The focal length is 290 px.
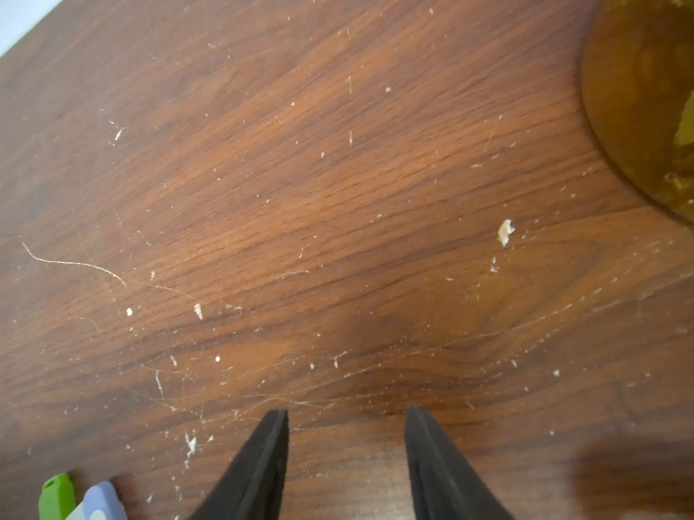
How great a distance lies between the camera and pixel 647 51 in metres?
0.121

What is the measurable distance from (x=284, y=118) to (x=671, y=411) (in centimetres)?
21.0

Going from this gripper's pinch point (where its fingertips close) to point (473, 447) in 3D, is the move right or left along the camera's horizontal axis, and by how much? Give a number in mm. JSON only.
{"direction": "right", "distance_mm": 49}

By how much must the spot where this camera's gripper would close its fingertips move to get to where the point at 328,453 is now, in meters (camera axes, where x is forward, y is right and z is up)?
(0.038, -0.009, -0.031)

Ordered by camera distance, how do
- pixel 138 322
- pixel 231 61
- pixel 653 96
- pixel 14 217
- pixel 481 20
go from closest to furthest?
pixel 653 96 < pixel 481 20 < pixel 138 322 < pixel 231 61 < pixel 14 217

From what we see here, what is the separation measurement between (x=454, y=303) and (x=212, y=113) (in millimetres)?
194

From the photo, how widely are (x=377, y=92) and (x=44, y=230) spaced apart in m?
0.293

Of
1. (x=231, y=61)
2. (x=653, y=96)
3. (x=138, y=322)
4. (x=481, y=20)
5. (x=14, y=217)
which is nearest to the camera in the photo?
(x=653, y=96)

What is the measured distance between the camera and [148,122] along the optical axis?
0.723 ft

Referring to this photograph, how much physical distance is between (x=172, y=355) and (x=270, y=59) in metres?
0.188

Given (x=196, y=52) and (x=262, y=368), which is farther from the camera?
(x=196, y=52)

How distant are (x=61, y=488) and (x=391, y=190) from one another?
0.851 feet

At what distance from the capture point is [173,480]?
0.154m

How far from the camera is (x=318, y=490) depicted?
0.131 metres

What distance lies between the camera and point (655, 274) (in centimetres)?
11.2

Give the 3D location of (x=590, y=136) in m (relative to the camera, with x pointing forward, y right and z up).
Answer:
(0.127, 0.101, 0.048)

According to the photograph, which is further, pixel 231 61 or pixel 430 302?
pixel 231 61

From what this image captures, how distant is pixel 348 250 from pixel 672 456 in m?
0.133

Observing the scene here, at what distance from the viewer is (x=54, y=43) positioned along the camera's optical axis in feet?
0.970

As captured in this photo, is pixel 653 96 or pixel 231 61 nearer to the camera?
pixel 653 96

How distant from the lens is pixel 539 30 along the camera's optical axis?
0.465 feet

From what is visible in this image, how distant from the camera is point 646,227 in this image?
0.378 feet

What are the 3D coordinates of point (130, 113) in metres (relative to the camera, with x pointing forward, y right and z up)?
(0.230, -0.177, 0.112)

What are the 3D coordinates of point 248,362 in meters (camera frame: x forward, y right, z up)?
(0.154, -0.053, -0.052)

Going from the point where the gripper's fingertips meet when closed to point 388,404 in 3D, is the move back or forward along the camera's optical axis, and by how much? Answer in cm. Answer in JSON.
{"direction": "forward", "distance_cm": 3.5}

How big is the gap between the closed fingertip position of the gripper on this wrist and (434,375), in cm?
4.9

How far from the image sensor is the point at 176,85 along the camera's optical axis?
21.8 centimetres
